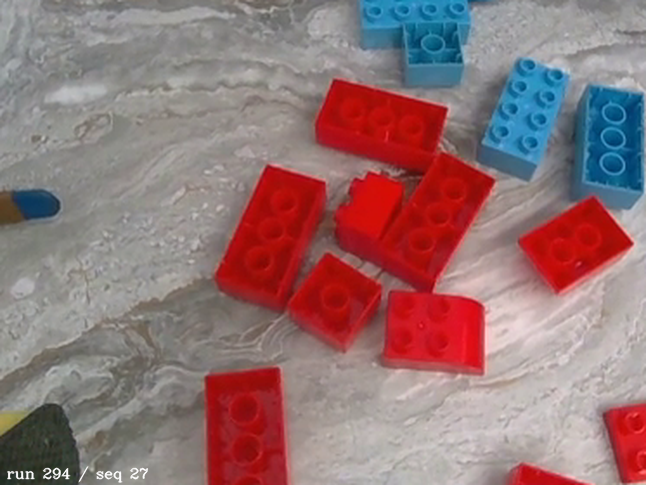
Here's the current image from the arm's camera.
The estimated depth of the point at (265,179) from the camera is 0.335m.
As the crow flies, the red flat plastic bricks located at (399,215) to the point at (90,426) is 0.167m.
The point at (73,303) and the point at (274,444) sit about 0.122m from each other.
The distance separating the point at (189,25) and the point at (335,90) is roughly 0.111m.
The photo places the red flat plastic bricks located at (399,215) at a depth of 0.324m.
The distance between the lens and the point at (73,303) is 0.338m.
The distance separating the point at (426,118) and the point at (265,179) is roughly 0.090m.
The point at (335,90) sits 0.357m from the camera.
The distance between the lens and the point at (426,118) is 0.349m.
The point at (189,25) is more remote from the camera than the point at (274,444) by 0.118m.
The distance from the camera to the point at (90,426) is 0.313m.
